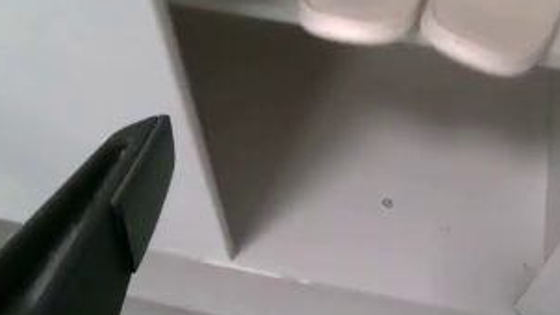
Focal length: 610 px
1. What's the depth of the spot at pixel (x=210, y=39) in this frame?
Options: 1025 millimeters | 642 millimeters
642 millimeters
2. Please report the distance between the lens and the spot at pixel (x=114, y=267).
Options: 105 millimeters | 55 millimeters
105 millimeters
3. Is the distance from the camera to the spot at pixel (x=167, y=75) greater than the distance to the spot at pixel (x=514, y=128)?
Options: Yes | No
No
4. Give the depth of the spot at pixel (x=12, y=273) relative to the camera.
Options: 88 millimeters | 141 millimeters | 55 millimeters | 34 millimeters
88 millimeters
